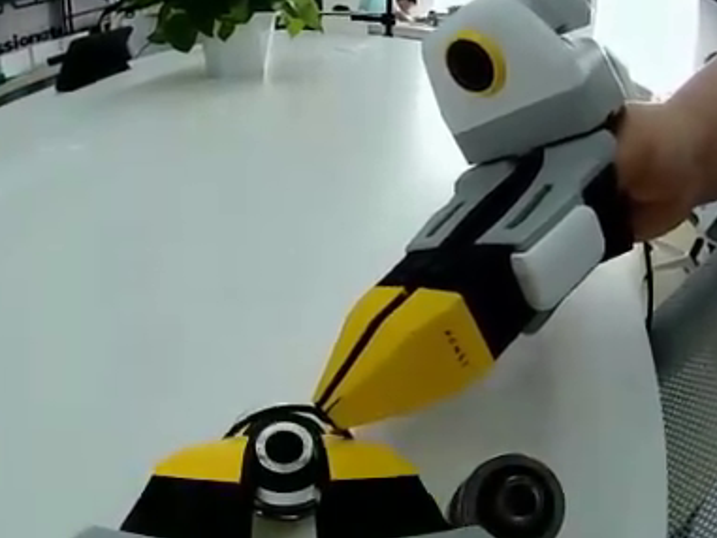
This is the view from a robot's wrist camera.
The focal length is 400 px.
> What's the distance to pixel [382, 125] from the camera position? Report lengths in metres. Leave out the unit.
0.458
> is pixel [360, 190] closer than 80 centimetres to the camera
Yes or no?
Yes.
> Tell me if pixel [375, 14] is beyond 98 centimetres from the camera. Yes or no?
Yes.
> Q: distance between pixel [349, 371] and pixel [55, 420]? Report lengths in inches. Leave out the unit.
5.2
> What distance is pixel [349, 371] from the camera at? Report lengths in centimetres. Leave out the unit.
11.4
